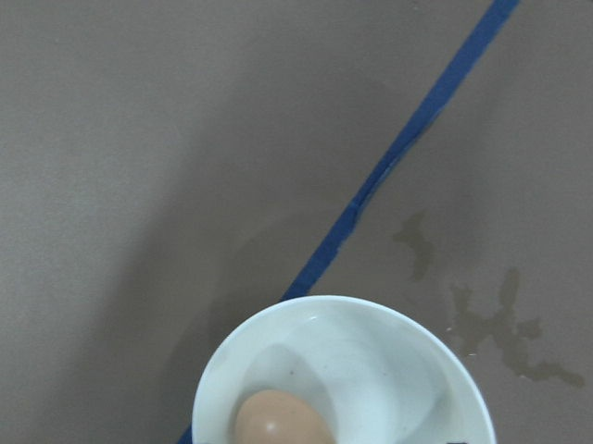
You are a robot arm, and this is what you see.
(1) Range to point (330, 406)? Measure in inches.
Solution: 8.5 in.
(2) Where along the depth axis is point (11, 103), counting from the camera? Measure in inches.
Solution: 10.4 in.
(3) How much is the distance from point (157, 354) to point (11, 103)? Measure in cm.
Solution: 17.8 cm.
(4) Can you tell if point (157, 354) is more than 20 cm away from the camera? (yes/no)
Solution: Yes.
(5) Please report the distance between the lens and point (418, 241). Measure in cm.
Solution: 20.8 cm.
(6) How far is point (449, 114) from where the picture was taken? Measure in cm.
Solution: 20.3 cm.
